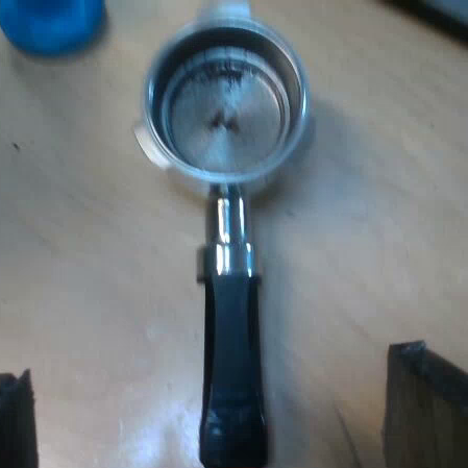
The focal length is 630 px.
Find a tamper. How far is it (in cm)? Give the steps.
Location: (49, 22)
Opposite edges: (1, 28), (103, 28)
Span in the image = 103 - 1 = 102 px
Physical span: about 4.7 cm
Distance from the camera = focal length * physical span / span in the image = 630 * 4.7 / 102 = 29.0 cm
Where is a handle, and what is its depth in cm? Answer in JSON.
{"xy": [231, 365], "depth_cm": 23.9}
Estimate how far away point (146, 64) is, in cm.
30.3
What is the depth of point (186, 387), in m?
0.267
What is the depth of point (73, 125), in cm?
29.7
